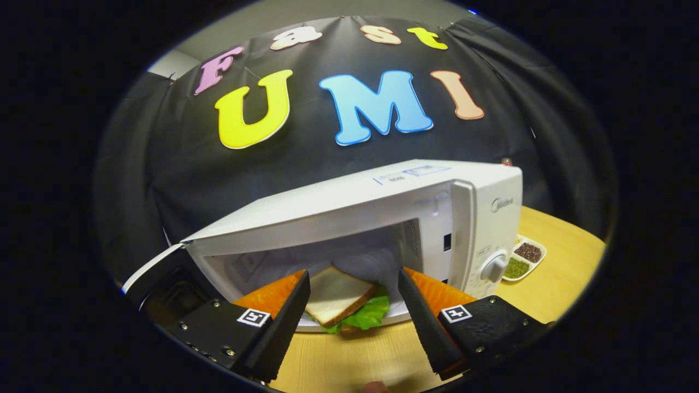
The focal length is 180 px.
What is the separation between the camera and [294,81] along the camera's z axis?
439 millimetres

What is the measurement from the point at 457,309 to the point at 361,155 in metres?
0.483

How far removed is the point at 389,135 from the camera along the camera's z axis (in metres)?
0.491

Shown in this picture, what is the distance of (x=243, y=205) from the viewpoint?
1.632 feet

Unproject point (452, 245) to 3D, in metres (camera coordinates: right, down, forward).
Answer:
(0.109, 0.055, 0.158)

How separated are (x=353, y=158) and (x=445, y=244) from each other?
15.67 inches

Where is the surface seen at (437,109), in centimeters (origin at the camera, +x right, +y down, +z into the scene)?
(30.3, -35.7, 48.0)

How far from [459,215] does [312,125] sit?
481 millimetres

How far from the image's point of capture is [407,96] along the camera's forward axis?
18.53 inches

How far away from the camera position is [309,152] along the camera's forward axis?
485 mm

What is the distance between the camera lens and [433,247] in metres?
0.157

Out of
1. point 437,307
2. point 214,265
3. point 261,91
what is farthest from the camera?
point 261,91

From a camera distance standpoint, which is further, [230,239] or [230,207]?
[230,207]

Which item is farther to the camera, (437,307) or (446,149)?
(446,149)

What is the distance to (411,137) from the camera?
494 millimetres

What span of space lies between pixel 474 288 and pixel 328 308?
195 millimetres

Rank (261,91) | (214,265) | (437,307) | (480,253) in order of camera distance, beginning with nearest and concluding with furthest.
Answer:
(437,307) → (480,253) → (214,265) → (261,91)

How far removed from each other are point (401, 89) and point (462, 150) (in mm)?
321

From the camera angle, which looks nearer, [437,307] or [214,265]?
[437,307]

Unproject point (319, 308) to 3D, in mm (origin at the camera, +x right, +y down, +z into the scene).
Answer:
(-44, 171, 198)

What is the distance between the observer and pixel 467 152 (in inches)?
19.79

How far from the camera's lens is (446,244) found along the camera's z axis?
158 mm

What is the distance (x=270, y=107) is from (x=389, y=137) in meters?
0.399
